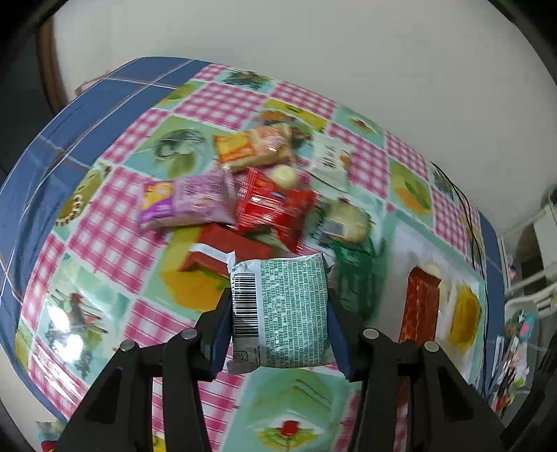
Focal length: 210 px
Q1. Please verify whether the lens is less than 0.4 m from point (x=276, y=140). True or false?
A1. True

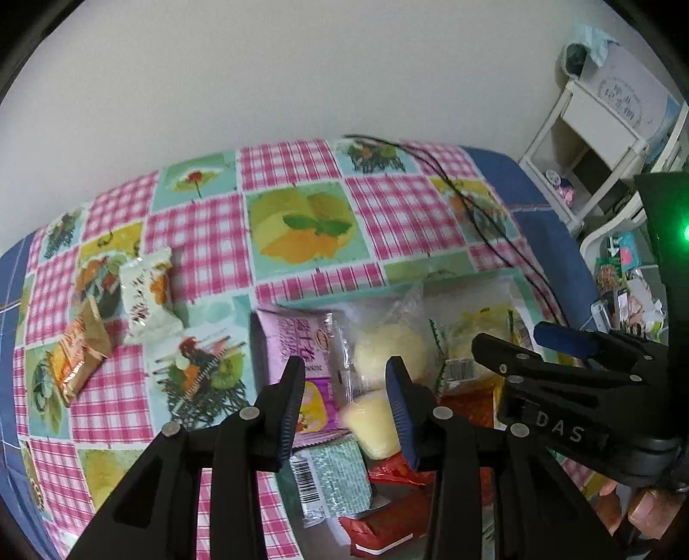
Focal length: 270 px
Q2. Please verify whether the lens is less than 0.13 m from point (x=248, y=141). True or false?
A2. False

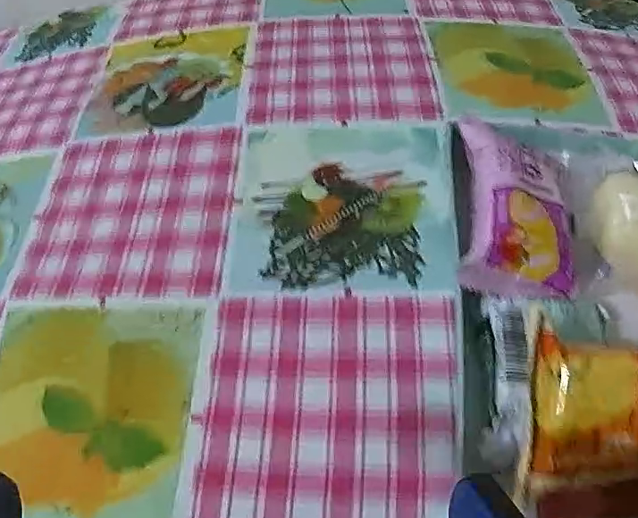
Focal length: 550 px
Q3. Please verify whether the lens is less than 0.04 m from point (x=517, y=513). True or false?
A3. False

